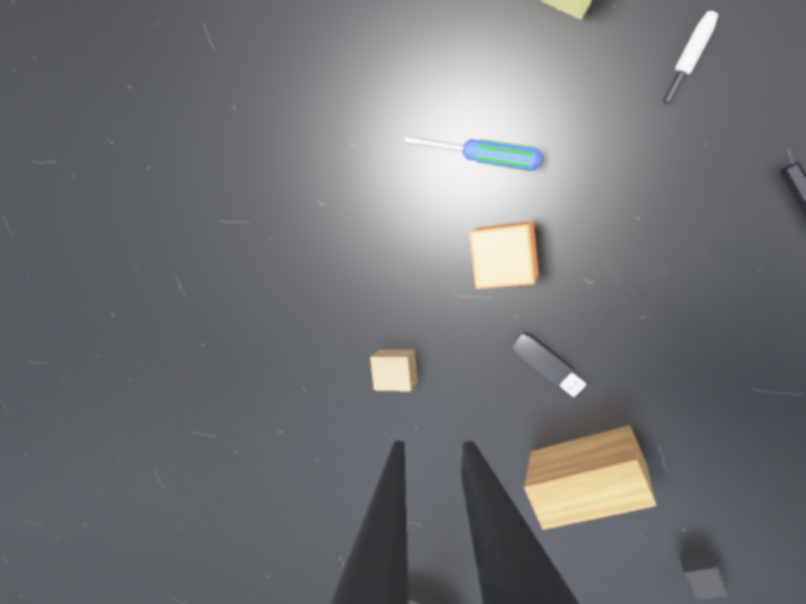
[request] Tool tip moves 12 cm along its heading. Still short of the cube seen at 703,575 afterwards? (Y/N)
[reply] Y.
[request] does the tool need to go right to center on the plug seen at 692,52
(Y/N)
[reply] Y.
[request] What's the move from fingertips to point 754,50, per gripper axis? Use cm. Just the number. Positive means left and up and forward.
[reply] -18.7, +12.5, +19.8
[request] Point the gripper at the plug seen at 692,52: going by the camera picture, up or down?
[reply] up
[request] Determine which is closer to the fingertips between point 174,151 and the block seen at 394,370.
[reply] block seen at 394,370
